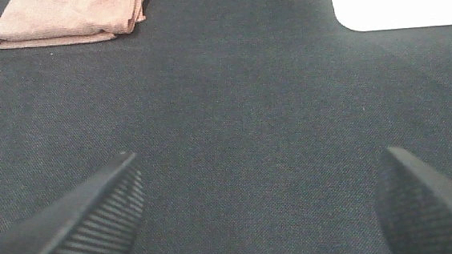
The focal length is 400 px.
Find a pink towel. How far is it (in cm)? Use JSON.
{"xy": [91, 3], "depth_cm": 50.7}
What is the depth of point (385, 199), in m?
0.114
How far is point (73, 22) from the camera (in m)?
0.490
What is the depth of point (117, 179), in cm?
10.0
